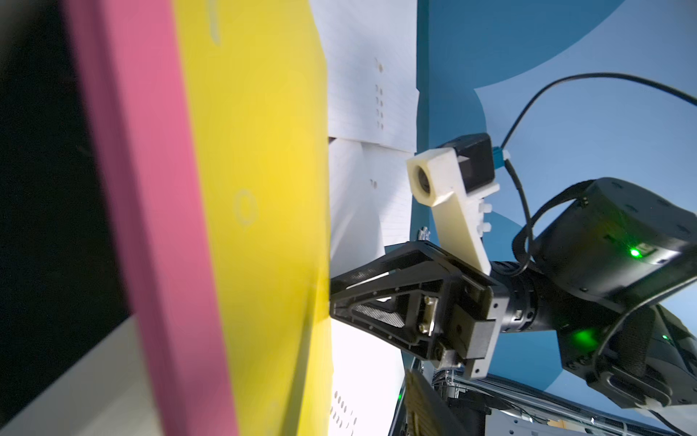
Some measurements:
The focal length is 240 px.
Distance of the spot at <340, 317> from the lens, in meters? around 0.182 meters
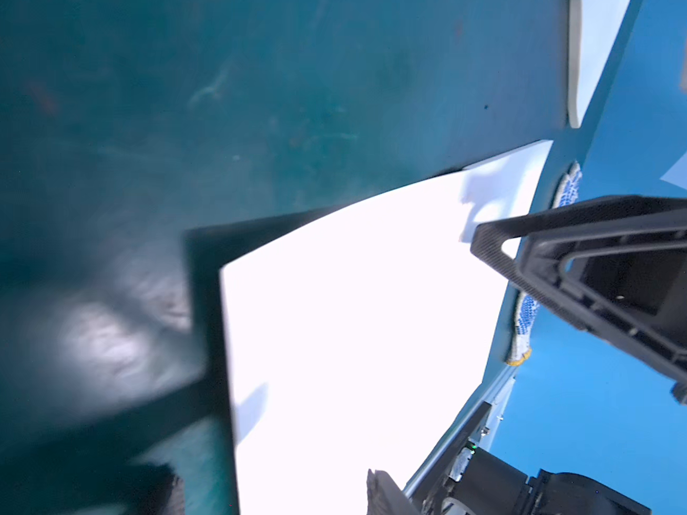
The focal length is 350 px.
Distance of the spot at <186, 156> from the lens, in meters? around 0.063 meters
